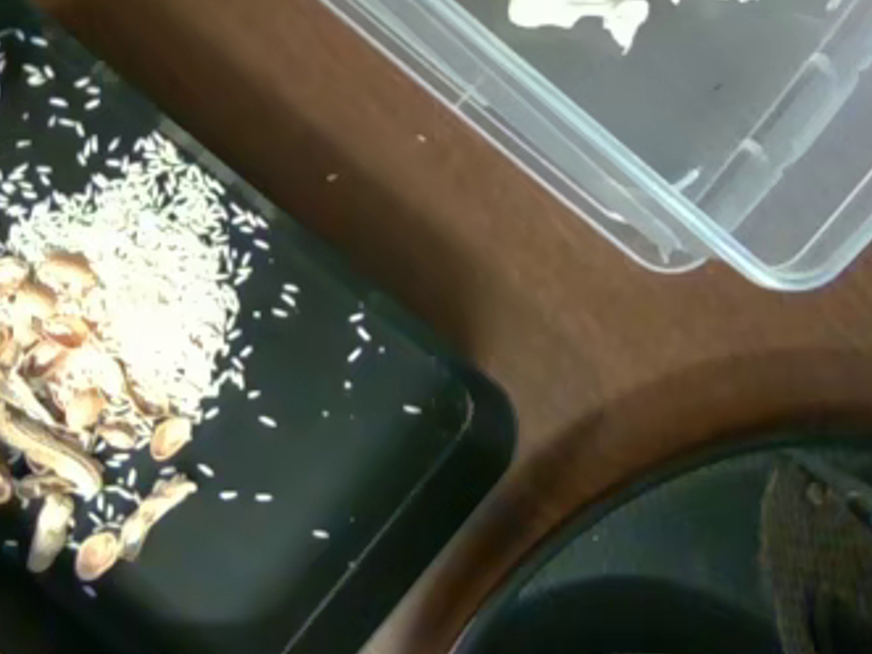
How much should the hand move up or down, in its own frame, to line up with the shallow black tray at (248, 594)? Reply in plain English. According to the wrist camera, the shallow black tray at (248, 594) sits relative to the claw's center line at 22.1 cm down.
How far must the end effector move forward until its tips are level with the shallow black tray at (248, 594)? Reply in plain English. Measured along the approach axis, the fingertips are short of the shallow black tray at (248, 594) by 16.8 cm.
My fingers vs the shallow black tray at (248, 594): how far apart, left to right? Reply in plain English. Centering the tool tip on the shallow black tray at (248, 594) calls for a sideways translation of 4.2 cm to the left.
